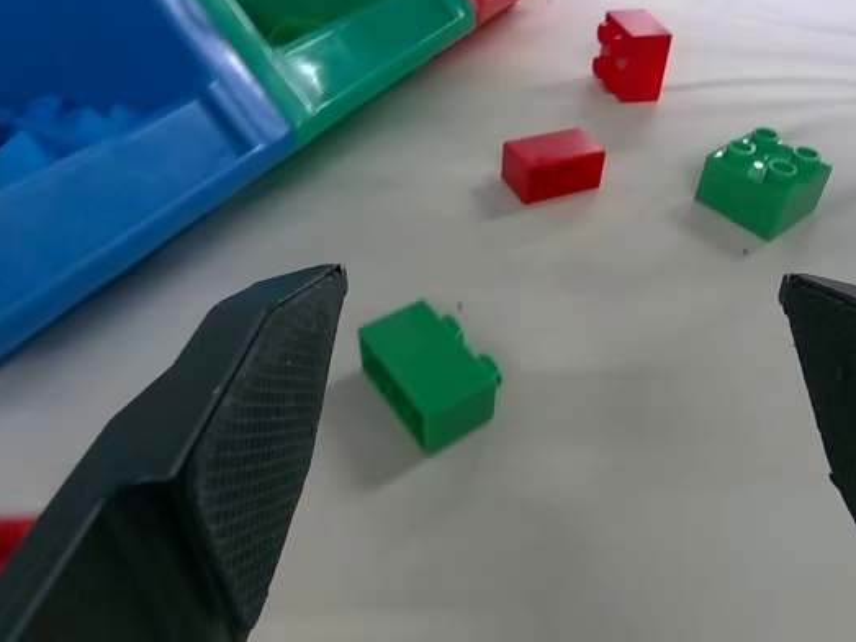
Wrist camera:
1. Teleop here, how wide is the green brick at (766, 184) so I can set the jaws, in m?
0.04
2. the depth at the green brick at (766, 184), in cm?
21
